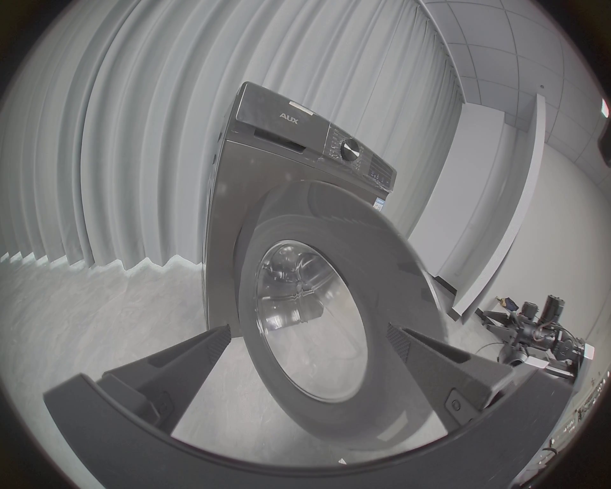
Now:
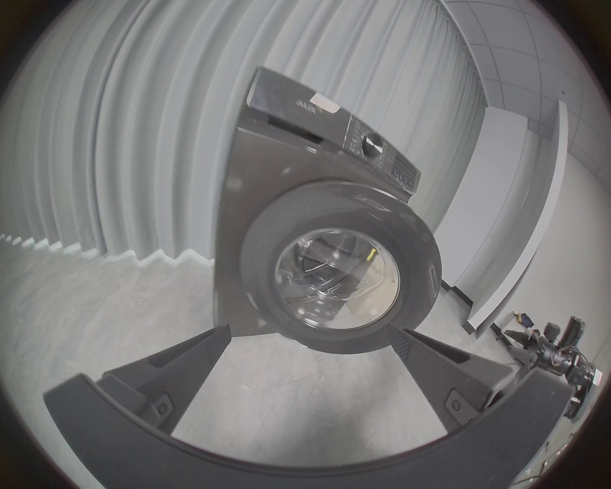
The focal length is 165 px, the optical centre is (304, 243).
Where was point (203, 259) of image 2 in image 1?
[191, 264]
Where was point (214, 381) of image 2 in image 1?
[213, 384]
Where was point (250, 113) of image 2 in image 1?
[238, 126]
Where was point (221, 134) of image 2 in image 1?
[205, 140]
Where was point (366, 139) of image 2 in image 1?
[344, 145]
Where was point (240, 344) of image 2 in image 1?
[235, 345]
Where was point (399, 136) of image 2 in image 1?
[377, 137]
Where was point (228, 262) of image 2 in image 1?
[219, 265]
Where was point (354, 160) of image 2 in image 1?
[333, 165]
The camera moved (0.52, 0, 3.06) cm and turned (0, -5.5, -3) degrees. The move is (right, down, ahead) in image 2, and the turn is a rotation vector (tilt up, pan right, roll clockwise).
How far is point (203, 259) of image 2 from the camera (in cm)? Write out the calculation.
Same point in image 1: (191, 264)
Lens distortion: too large to triangulate
Depth ≈ 89.0 cm
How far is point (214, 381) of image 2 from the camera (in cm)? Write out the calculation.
Same point in image 1: (213, 384)
Lens distortion: too large to triangulate
Depth ≈ 42.8 cm
